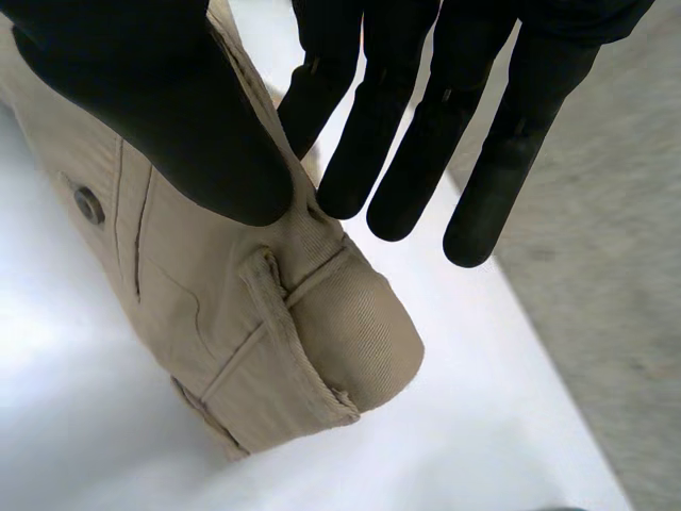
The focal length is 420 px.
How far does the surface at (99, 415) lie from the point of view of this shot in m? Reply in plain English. The camera's distance to the surface at (99, 415) comes out to 0.253 m.
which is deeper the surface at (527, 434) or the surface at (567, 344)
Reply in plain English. Between the surface at (527, 434) and the surface at (567, 344), the one lying at greater depth is the surface at (567, 344).
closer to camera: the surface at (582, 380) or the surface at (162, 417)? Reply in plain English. From the camera's viewpoint, the closer of the surface at (582, 380) and the surface at (162, 417) is the surface at (162, 417).
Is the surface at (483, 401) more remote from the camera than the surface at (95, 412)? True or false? True.
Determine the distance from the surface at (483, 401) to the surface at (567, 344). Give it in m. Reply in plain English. The surface at (483, 401) and the surface at (567, 344) sit about 0.246 m from each other.
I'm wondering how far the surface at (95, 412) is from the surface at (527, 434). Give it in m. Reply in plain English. The surface at (95, 412) lies at a distance from the surface at (527, 434) of about 0.499 m.
